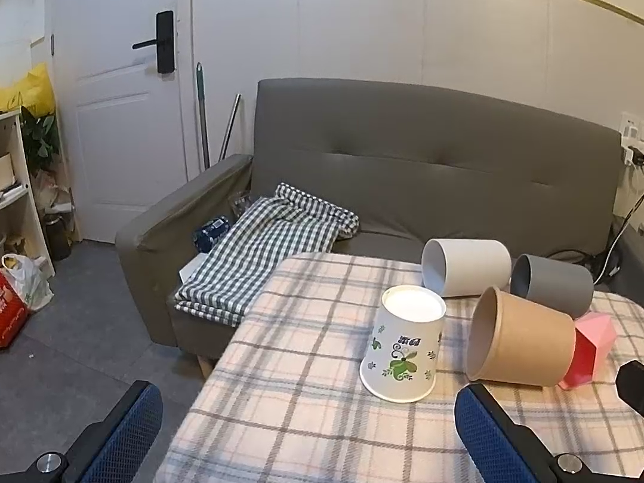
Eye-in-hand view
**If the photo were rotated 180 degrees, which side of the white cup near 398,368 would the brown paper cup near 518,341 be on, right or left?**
left

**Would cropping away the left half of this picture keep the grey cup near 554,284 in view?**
yes

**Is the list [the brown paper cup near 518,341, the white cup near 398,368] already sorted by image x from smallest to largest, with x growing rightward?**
no

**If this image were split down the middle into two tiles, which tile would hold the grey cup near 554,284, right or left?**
right

